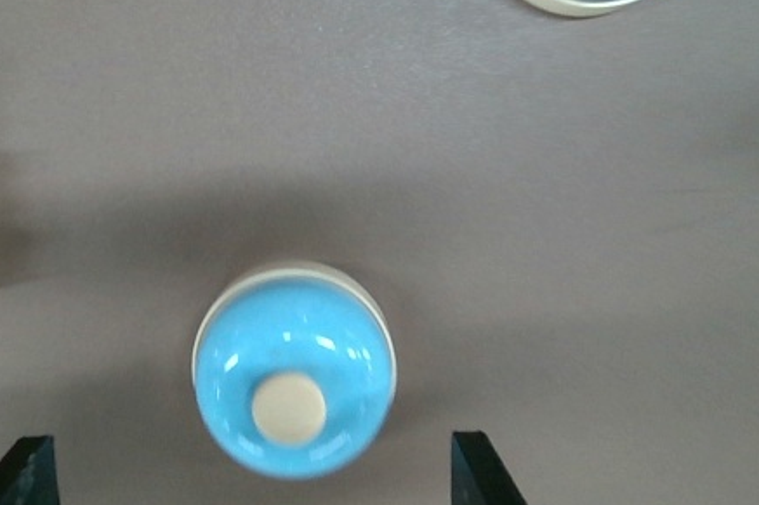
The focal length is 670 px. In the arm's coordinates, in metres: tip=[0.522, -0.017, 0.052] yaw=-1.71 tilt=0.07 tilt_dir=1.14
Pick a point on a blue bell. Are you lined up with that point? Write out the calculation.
Blue bell: at (294, 373)
Going straight down, the gripper lands at: (261, 415)
Error right in the picture ≈ 0.010 m
Error up in the picture ≈ 0.011 m
Picture right, in the arm's axes = (cos(yaw), sin(yaw)) = (cos(-1.71), sin(-1.71)) = (-0.139, -0.990)
Picture up, in the arm's axes = (-sin(yaw), cos(yaw)) = (0.990, -0.139)
Move = error right × picture right + error up × picture up = 0.010 × (-0.139, -0.990) + 0.011 × (0.990, -0.139) = (0.009, -0.011) m
New position = tip + move = (0.522, -0.017) + (0.009, -0.011) = (0.531, -0.028) m
Length of the move = √(0.009² + (-0.011)²) = 0.014 m
Lined up (within 0.02 m)? 0.014 < 0.02, so yes
